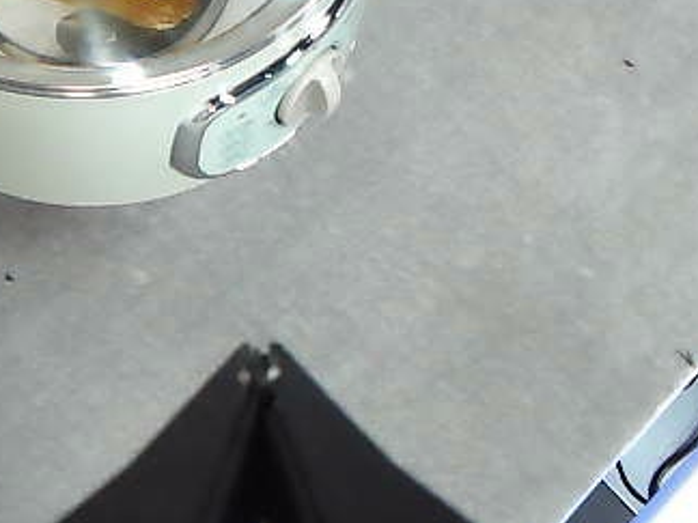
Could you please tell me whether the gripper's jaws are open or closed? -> The gripper looks closed, with the tips of its two black jaws together.
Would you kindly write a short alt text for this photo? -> A black gripper points across a grey surface, with a pale green, lidded cooking appliance at the upper left.
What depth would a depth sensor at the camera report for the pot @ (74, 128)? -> I'd say 35.9 centimetres.
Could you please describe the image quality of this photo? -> The photo is evenly and brightly lit but a little soft, with shiny reflections on the metallic rim.
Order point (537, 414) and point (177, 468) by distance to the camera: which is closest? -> Point (177, 468), I think.
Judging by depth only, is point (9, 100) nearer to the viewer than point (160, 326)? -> yes
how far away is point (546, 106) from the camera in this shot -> Roughly 53.1 centimetres from the viewpoint.
